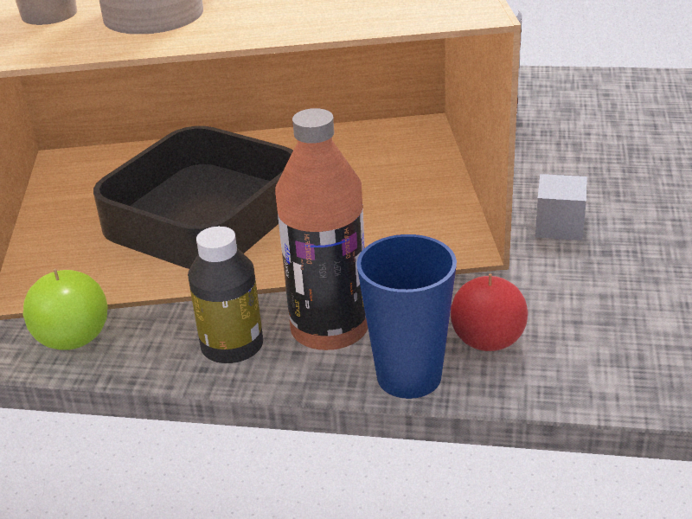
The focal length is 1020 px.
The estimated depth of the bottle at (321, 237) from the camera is 0.768 m.
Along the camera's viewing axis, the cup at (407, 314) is 0.722 m out.
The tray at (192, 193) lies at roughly 1.031 m from the camera.
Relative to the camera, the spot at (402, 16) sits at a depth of 0.805 m.
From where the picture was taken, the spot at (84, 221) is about 1.004 m away.
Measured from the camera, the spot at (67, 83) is 1.089 m away.
